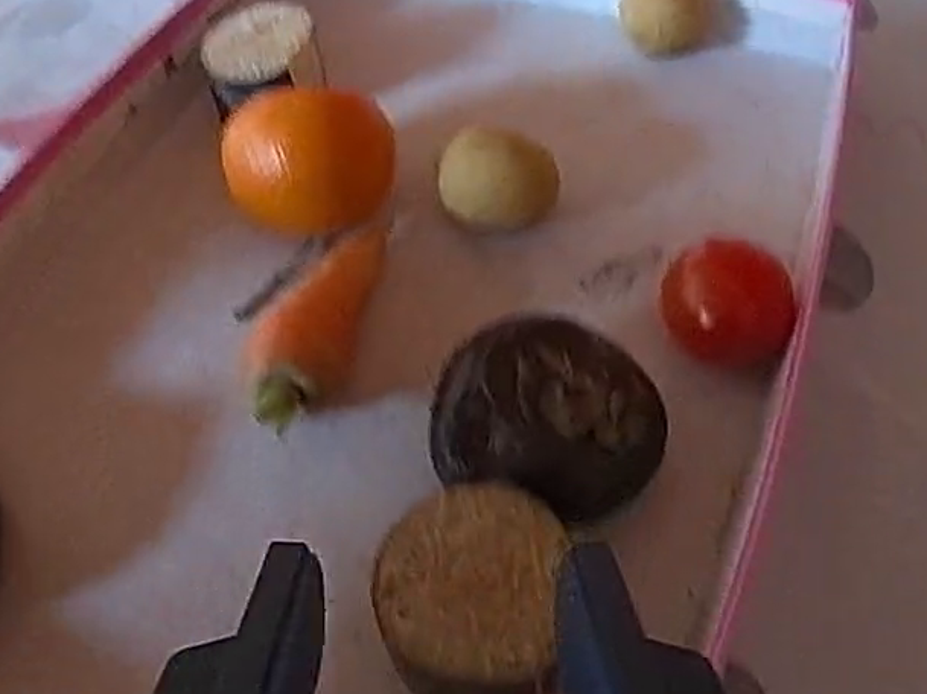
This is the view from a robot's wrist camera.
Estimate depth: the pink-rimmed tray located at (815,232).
19.1 cm.
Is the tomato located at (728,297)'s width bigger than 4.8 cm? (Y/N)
N.
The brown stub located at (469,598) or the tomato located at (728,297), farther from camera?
The tomato.
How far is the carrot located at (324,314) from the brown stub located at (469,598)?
7.6 cm.
